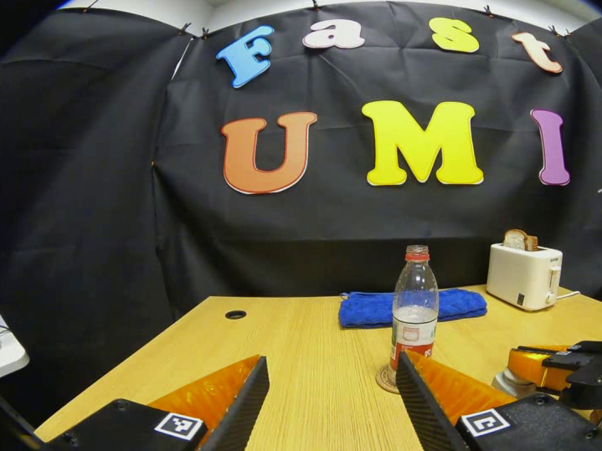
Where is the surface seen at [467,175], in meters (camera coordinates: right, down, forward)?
(0.456, -0.171, 0.623)

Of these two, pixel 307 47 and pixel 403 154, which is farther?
pixel 307 47

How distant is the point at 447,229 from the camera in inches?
25.08

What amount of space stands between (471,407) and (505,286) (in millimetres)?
626

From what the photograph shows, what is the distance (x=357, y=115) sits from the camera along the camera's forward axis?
0.699 metres

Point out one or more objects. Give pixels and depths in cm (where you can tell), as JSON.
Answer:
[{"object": "clear water bottle", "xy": [414, 310]}, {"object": "white teapot", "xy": [507, 380], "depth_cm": 17.4}, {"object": "wooden table", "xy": [321, 444], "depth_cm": 17.8}, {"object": "round coaster", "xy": [387, 379], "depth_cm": 28.5}, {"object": "white toaster", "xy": [524, 275], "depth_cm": 43.1}]

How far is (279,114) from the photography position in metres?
0.753

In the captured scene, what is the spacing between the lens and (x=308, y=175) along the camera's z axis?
71.6 centimetres

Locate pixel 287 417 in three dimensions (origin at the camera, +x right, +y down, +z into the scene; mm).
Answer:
(-25, 247, 228)

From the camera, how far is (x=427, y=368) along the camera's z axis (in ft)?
0.351

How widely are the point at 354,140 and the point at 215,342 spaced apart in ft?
2.157

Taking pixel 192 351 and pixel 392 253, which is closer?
pixel 192 351

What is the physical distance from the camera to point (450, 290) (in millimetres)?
564

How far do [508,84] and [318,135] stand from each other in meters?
0.702

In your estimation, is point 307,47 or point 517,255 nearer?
point 517,255

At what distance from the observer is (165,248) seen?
0.752 meters

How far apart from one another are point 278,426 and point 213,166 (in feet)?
2.451

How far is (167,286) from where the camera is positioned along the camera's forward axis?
738 millimetres
